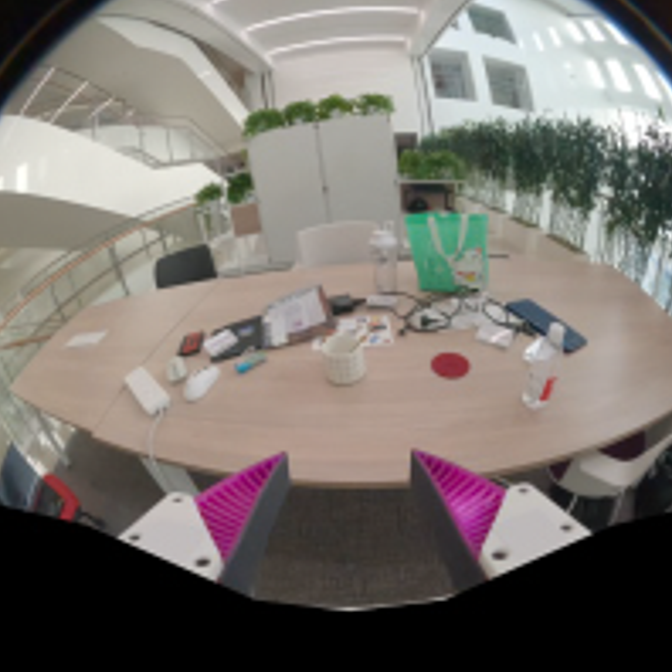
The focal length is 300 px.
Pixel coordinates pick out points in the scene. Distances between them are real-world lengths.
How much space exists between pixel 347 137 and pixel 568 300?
2.74 meters

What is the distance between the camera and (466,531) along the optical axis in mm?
75

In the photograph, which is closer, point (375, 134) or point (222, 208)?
point (375, 134)

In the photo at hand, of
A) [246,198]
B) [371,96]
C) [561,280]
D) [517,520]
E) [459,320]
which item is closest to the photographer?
[517,520]

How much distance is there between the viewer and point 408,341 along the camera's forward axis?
0.73 m

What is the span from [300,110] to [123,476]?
12.172 ft

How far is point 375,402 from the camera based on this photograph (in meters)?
0.57

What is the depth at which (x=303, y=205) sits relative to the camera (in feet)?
9.81

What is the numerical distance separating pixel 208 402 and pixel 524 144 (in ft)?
13.22

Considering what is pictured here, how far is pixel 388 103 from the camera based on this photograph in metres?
2.39

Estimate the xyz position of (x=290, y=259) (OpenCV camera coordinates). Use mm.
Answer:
(-533, -879, 3319)

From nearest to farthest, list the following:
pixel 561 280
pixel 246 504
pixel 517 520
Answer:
pixel 517 520, pixel 246 504, pixel 561 280

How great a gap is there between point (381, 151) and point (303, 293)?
254.2 cm

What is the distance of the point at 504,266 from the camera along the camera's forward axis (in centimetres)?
107.2

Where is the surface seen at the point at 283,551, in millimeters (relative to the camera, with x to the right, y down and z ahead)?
(-265, 1016, 1111)

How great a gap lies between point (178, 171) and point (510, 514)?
19.009ft

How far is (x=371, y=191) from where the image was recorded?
2899 mm

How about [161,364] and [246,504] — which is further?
[161,364]

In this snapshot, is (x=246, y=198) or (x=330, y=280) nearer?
(x=330, y=280)

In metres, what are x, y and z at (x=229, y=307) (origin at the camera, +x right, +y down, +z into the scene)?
(-0.403, -0.109, 1.063)

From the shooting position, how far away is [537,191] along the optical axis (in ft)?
8.43

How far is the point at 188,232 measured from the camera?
449.5 centimetres

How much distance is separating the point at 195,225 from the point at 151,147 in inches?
69.86
